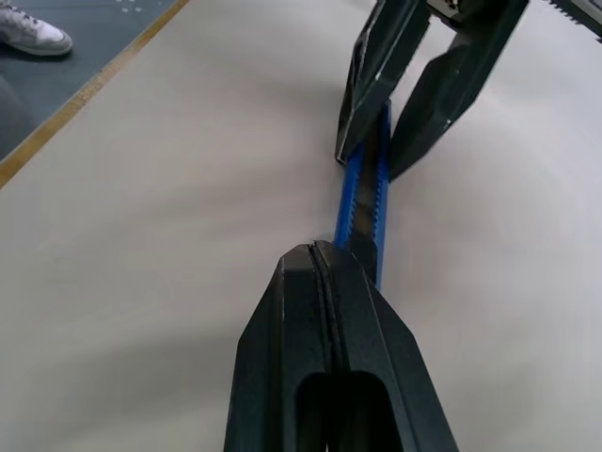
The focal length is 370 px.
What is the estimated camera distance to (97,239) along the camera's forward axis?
3.81 inches

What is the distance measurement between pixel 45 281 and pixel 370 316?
0.077m

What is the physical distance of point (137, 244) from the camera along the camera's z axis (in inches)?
3.92

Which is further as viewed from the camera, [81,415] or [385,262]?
[385,262]

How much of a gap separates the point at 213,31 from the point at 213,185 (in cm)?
7.5

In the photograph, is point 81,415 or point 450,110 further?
point 450,110

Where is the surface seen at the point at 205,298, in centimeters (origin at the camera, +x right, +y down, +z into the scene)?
(-2.4, 2.0, 9.9)

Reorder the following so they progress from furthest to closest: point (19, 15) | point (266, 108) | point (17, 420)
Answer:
point (19, 15), point (266, 108), point (17, 420)

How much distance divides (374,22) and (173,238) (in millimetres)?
90

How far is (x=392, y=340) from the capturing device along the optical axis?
0.063 metres

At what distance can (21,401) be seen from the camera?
0.249 feet

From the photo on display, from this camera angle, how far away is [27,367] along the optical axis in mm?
79

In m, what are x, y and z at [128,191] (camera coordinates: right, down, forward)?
(-0.048, -0.010, 0.106)

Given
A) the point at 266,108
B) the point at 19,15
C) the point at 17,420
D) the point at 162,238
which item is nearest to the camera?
the point at 17,420

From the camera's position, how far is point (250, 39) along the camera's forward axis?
0.154 meters

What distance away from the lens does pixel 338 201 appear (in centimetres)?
12.6

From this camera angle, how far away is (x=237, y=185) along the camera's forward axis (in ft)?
0.386

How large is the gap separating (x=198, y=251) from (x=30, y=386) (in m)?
0.048

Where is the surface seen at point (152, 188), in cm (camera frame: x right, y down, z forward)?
(-4.2, -1.1, 10.8)

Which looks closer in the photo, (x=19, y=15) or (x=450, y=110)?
(x=450, y=110)

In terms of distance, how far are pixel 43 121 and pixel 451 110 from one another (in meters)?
0.120

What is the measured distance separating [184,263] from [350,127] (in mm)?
67

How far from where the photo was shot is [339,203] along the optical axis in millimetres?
125
